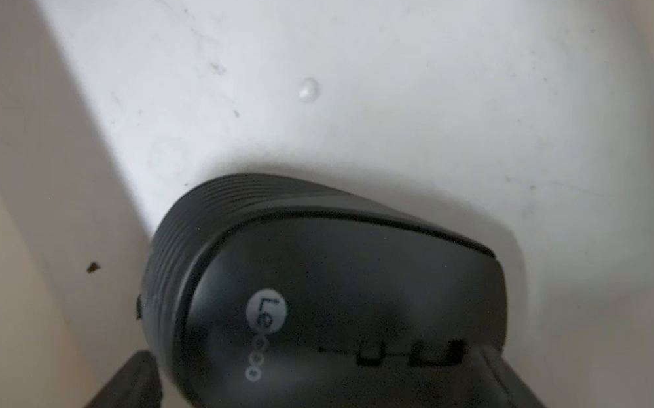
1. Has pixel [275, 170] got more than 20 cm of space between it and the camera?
No
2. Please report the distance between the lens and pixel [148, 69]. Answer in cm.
11.8
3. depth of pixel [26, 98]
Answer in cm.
11.7
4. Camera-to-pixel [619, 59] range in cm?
13.5
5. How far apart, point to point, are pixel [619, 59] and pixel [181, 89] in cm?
13.2
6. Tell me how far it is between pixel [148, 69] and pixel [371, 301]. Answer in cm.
8.5
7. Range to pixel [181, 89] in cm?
12.2
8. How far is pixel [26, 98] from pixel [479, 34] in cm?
13.2
